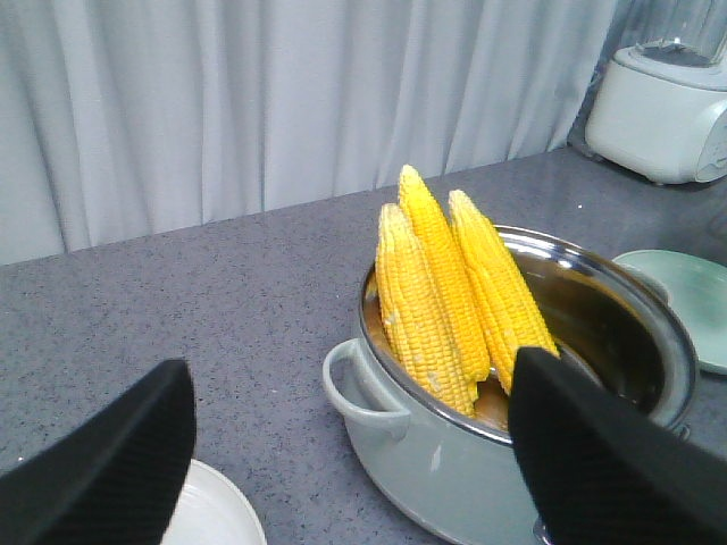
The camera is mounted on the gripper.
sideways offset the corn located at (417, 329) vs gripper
right 2.0 in
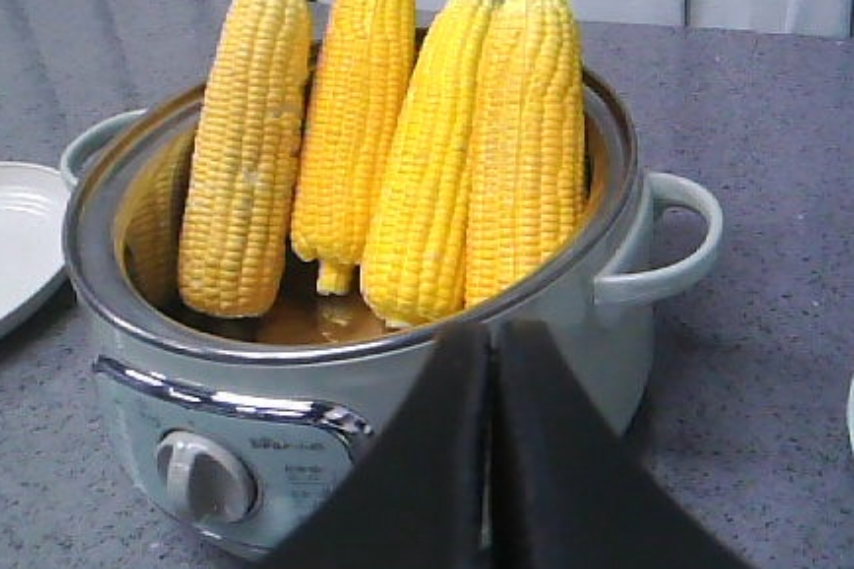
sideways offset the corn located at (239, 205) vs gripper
left 4.4 in
